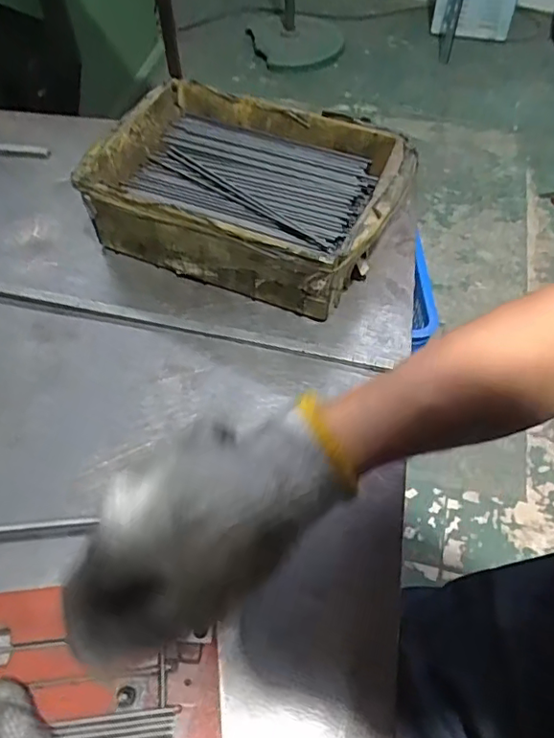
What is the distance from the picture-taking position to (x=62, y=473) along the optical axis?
0.391 meters

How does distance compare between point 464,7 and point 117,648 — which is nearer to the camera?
point 117,648

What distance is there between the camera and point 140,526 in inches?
8.96

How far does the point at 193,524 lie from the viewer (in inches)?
8.89

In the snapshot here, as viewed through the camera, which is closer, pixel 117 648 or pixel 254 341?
pixel 117 648

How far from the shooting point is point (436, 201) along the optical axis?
1664 millimetres

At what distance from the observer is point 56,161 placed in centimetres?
60.5

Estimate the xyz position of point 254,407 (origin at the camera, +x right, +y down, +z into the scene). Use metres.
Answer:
(-0.017, 0.029, 0.424)

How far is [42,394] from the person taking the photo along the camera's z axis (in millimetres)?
426

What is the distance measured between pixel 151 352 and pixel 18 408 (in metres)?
0.106

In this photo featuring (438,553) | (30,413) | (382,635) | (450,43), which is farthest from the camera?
(450,43)

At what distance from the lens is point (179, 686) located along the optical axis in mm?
309

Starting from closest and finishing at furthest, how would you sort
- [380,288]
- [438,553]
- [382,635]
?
[382,635] → [380,288] → [438,553]

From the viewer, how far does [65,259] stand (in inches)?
20.24

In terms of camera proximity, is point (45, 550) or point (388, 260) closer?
point (45, 550)

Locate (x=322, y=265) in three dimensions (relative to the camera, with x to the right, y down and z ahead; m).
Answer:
(0.033, -0.075, 0.411)

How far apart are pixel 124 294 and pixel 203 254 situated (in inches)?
3.29

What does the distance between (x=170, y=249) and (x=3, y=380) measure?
0.169 meters

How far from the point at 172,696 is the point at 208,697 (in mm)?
20

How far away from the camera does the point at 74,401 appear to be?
1.396 ft

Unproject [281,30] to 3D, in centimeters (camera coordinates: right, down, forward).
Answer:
(1.7, -131.5, 220.6)

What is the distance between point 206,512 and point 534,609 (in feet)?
0.981

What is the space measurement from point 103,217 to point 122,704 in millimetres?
360
